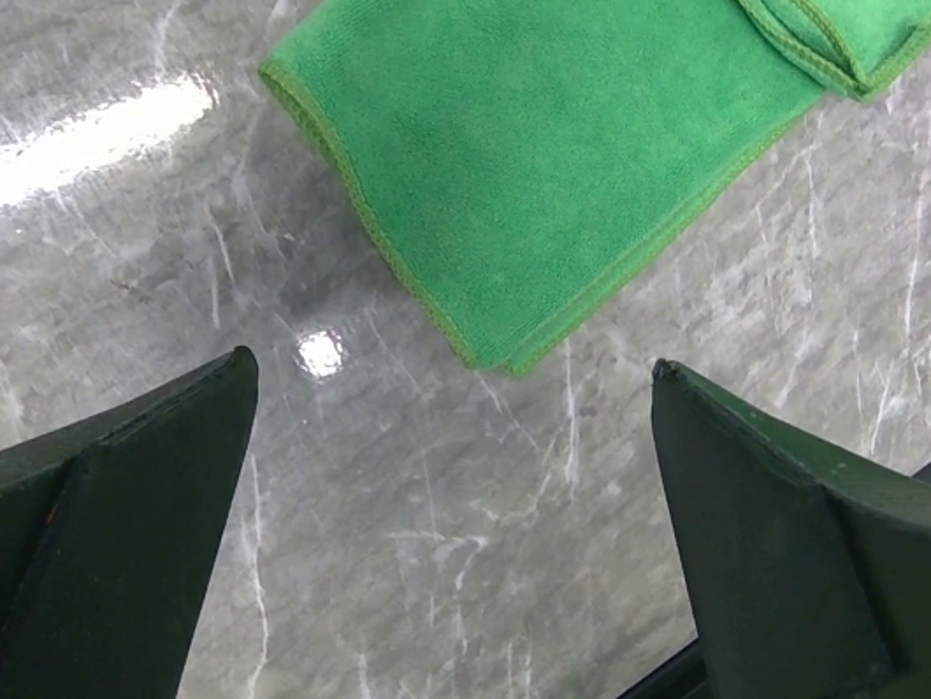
Distance the end effector must still advance to come level with the green towel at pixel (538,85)? Answer: 14.0 cm.
The green towel right of the gripper? Answer: Yes.
